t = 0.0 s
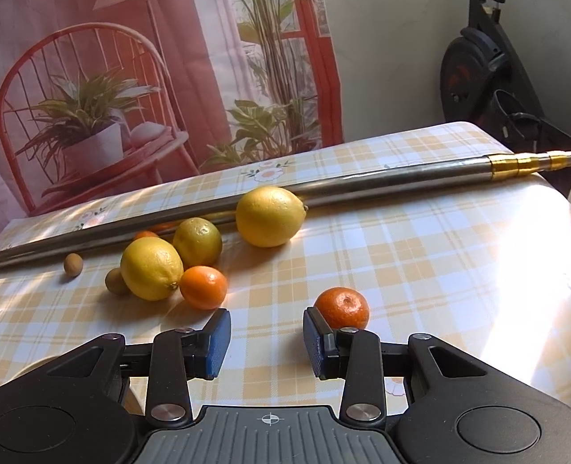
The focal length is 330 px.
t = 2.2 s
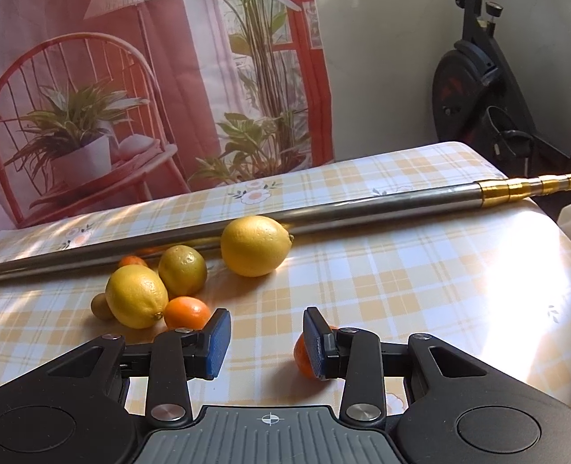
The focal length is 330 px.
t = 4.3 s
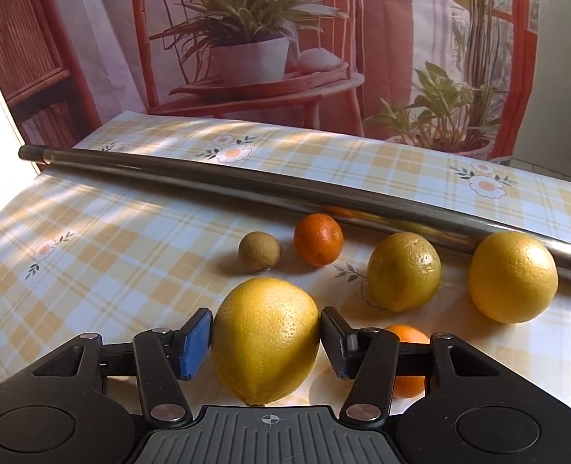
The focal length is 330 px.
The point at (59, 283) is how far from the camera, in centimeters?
24.5
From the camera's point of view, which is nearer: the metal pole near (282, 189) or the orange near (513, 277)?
orange
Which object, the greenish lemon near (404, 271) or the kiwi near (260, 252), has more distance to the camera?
kiwi
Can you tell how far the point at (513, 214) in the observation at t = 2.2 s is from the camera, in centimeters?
31.1
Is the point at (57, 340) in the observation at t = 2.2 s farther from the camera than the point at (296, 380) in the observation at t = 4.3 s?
Yep
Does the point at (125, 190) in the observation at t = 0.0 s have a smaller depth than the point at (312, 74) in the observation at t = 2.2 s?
Yep
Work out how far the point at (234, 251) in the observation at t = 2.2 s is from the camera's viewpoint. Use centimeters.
28.8
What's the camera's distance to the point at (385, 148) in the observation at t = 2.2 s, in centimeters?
141.4
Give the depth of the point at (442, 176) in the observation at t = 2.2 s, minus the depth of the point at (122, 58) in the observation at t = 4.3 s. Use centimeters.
-10.3
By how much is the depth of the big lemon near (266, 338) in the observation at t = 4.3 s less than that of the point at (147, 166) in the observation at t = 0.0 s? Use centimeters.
60.6
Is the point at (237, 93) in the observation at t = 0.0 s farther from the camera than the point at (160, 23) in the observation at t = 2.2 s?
Yep
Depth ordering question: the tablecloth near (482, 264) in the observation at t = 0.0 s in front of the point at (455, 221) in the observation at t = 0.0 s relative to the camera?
Yep
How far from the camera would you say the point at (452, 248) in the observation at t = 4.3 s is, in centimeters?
21.4
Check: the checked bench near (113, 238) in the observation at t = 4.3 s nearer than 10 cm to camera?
Nope
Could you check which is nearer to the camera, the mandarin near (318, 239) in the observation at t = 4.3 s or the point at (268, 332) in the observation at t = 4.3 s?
point at (268, 332) in the observation at t = 4.3 s
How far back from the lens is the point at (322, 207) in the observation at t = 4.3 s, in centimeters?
24.9
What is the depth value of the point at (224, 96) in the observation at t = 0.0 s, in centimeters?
77.6
